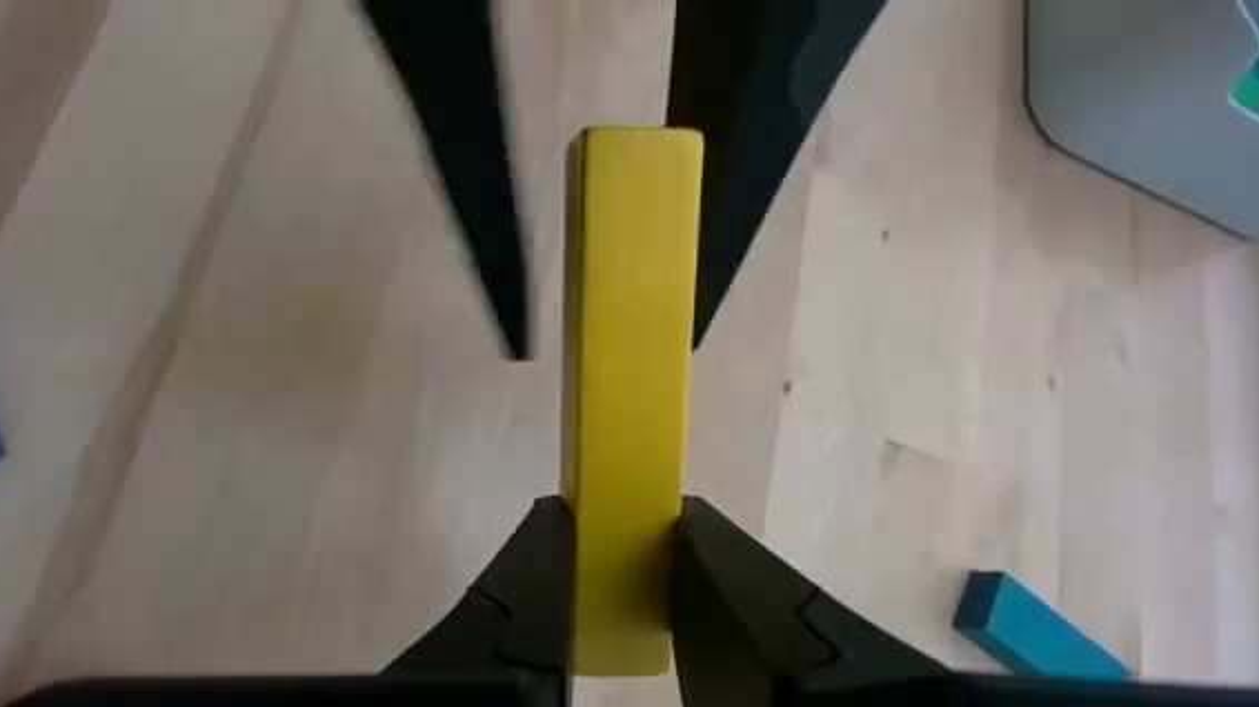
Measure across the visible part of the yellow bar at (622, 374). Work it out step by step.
Physical size ≈ 7.4 cm
Opposite edges: (605, 673), (637, 129)
Size in the image = sqrt((637 - 605)^2 + (673 - 129)^2) = 545 px
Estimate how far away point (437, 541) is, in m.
0.205
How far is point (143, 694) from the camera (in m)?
0.036
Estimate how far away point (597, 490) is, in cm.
9.7
